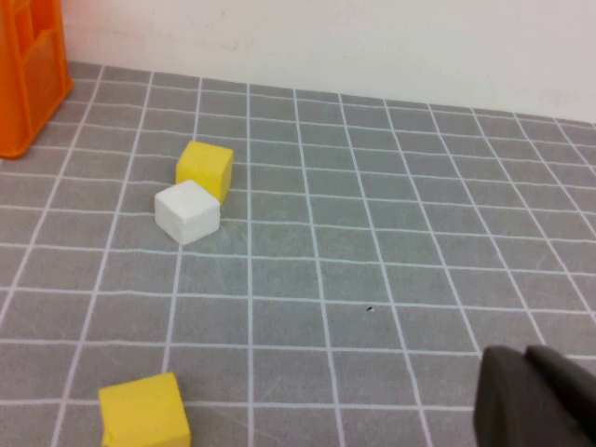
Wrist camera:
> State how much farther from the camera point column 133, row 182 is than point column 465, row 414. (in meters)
0.111 meters
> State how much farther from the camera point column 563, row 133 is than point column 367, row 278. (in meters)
0.217 meters
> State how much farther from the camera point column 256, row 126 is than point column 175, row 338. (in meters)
0.197 meters
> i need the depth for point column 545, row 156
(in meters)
0.577 meters
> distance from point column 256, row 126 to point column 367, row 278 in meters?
0.208 meters
